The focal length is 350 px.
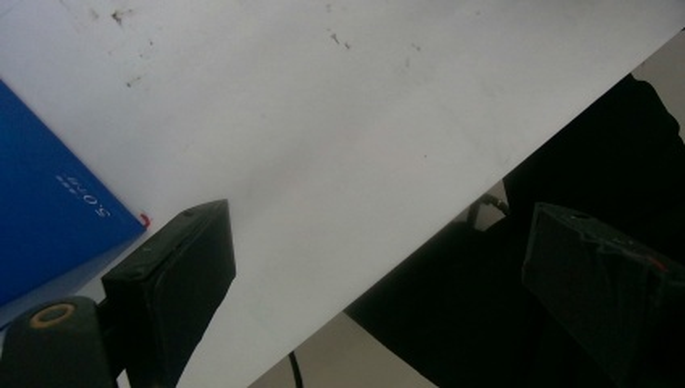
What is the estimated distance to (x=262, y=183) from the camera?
255 mm

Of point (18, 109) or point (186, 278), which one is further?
point (18, 109)

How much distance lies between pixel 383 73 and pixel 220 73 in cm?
11.6

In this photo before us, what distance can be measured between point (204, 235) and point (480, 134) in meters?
0.245

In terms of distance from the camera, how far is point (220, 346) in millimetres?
266

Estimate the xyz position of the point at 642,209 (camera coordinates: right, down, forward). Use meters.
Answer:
(0.328, 0.016, 0.381)

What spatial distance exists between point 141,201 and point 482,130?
0.258 meters

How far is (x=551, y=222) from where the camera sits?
0.081 meters

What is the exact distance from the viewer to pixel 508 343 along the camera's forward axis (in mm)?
360

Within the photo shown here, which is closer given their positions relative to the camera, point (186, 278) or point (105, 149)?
point (186, 278)

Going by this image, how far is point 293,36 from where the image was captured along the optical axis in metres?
0.245

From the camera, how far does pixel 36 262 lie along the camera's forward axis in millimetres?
160

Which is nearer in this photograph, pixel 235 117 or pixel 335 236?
pixel 235 117

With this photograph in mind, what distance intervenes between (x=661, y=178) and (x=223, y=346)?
0.475 meters

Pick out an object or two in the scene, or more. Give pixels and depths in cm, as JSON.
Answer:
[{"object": "open-topped box", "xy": [49, 210], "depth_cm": 18.0}]

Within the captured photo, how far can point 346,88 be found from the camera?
0.255 metres

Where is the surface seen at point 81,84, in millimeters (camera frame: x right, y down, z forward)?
(-173, -73, 231)

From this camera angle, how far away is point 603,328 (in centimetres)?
6.8
